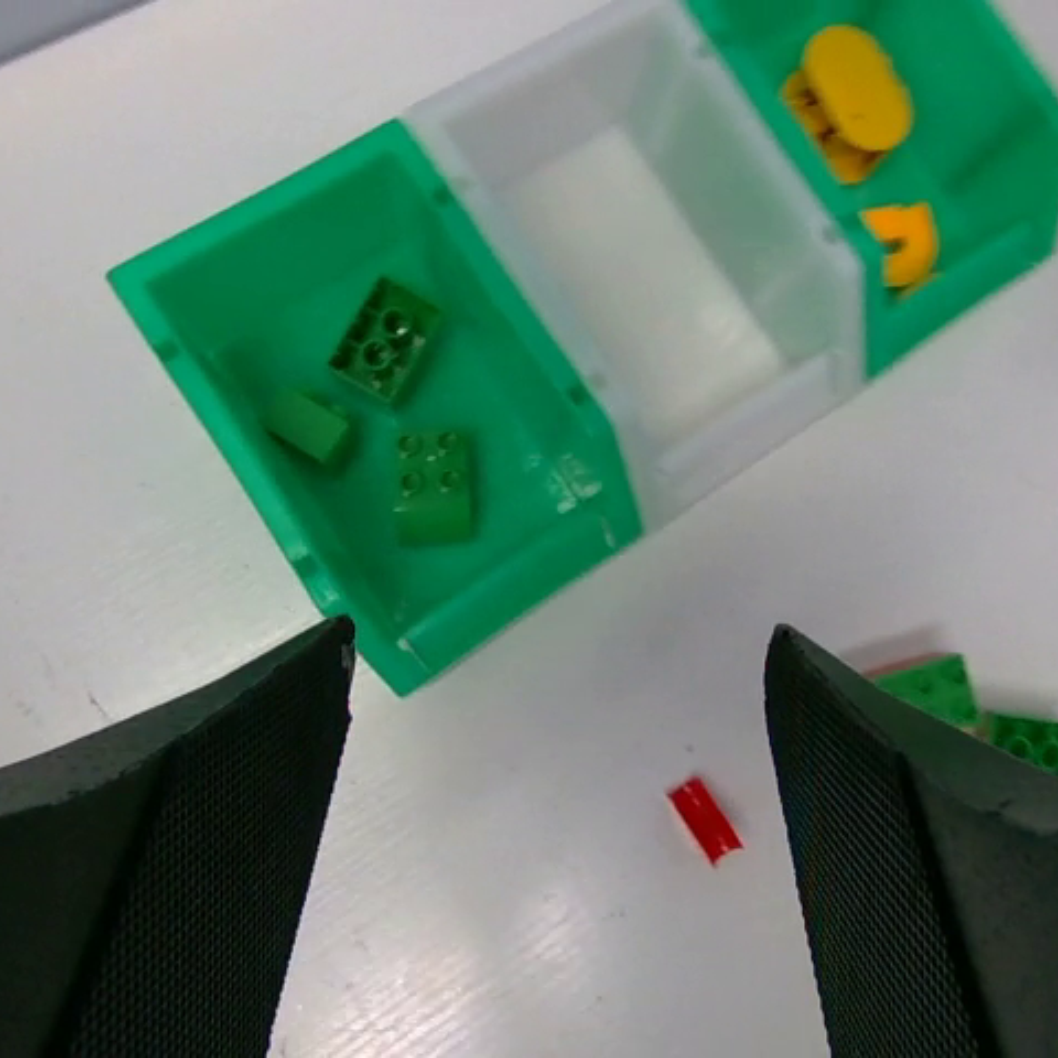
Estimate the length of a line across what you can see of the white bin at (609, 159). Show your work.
Physical size ~ 18.5 cm
Opposite edges: (545, 41), (781, 441)
Apparent size = sqrt((781 - 545)**2 + (441 - 41)**2) = 464 px
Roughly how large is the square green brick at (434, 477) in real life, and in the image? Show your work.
Physical size ~ 4.7 cm
Opposite edges: (434, 433), (434, 543)
Apparent size = 543 - 433 = 110 px
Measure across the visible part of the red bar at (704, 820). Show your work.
Physical size ~ 3.2 cm
Opposite edges: (682, 785), (725, 851)
Apparent size = sqrt((725 - 682)**2 + (851 - 785)**2) = 79 px
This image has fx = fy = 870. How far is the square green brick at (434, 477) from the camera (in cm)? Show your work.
Depth = focal length * physical size / apparent size = 870 * 4.7 / 110 = 37.2 cm
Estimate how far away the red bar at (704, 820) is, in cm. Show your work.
Depth = focal length * physical size / apparent size = 870 * 3.2 / 79 = 35.2 cm
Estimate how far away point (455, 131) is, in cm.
32.6
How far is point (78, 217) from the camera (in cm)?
37.3
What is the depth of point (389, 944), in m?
0.355
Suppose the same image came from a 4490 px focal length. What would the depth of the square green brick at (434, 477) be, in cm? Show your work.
Depth = focal length * physical size / apparent size = 4490 * 4.7 / 110 = 191.8 cm
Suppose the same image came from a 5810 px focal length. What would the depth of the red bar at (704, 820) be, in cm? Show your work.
Depth = focal length * physical size / apparent size = 5810 * 3.2 / 79 = 235.3 cm
